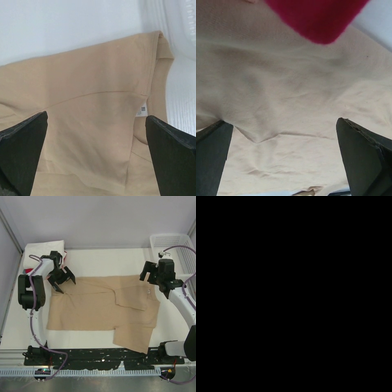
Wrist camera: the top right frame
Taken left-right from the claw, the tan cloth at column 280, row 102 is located 5 mm left.
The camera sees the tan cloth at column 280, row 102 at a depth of 147 mm.
